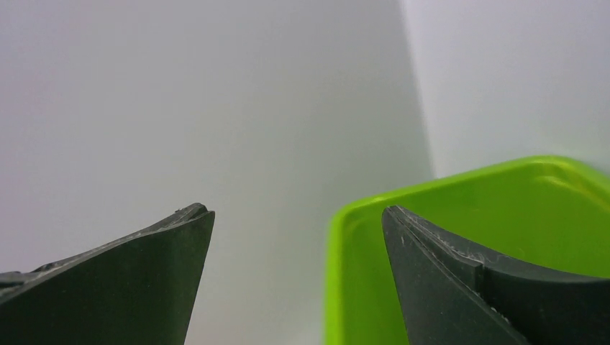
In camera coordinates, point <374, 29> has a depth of 47.8cm.
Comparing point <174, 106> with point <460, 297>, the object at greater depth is point <174, 106>.
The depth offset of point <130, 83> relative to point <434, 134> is -16.4cm.
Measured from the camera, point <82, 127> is 40.3cm away.
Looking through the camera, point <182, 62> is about 41.0cm away.
